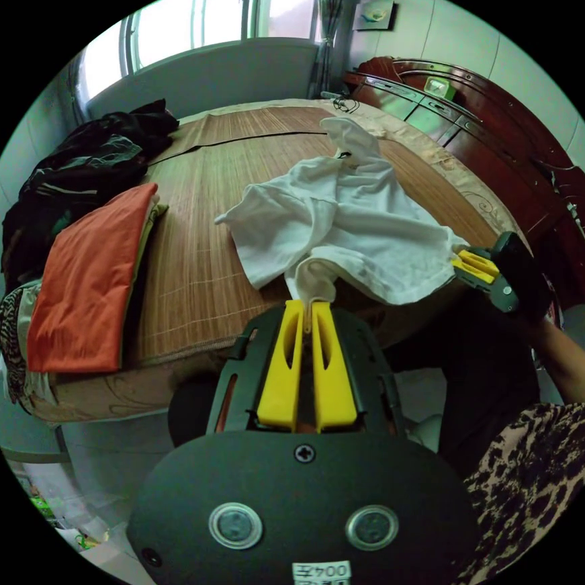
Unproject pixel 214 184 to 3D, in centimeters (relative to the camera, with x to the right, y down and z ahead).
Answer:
(-27.1, -37.4, 56.9)

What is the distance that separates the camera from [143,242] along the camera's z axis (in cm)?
39.5

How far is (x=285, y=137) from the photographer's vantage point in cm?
77.9

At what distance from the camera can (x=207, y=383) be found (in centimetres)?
31.3

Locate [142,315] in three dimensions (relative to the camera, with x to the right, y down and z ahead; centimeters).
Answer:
(-33.8, 4.4, 34.6)

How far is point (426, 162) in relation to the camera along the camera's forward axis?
0.799 m

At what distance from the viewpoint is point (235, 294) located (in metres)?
0.374

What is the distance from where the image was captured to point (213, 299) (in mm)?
366

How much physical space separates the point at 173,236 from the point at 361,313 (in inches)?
20.13

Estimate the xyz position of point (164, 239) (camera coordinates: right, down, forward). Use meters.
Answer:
(-0.354, -0.151, 0.451)

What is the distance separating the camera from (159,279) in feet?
1.281

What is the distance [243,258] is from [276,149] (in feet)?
2.067

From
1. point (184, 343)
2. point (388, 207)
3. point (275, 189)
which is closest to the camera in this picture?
point (184, 343)

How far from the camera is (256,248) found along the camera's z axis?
16.40 inches

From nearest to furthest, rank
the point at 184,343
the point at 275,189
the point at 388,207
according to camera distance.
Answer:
the point at 184,343, the point at 275,189, the point at 388,207

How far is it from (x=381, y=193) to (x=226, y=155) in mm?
651

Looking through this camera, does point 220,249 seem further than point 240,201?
No

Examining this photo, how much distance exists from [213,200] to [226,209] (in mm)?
72

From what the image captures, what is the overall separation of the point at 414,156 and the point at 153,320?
1.410 meters

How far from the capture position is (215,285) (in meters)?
0.382

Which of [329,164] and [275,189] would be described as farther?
[329,164]

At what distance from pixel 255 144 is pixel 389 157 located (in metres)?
0.671
